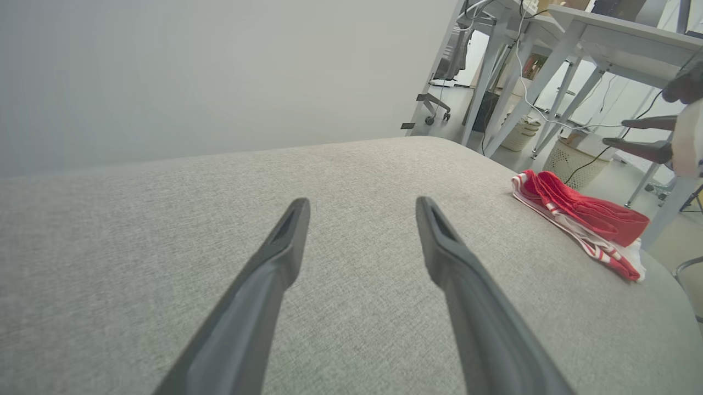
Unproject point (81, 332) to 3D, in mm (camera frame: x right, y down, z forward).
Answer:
(-126, 67, 117)

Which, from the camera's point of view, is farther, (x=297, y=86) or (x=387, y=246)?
(x=297, y=86)

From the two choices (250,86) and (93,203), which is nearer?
(93,203)

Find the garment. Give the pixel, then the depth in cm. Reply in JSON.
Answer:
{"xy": [592, 216], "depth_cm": 32.2}

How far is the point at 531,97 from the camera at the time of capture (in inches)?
39.94

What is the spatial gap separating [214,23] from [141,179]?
0.310 meters

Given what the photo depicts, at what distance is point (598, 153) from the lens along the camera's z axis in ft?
4.939

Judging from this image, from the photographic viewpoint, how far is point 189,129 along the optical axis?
46.9cm

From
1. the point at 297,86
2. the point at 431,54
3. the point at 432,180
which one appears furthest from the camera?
the point at 431,54

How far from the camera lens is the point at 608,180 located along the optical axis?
6.999 ft

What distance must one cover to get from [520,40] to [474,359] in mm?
1545

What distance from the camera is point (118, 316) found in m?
0.127

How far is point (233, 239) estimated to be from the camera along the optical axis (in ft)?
0.611

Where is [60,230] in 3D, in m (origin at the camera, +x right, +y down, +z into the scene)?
(-0.183, 0.027, 0.160)

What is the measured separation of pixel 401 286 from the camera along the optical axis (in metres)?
0.188

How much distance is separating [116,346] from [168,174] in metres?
0.161

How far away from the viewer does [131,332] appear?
123mm
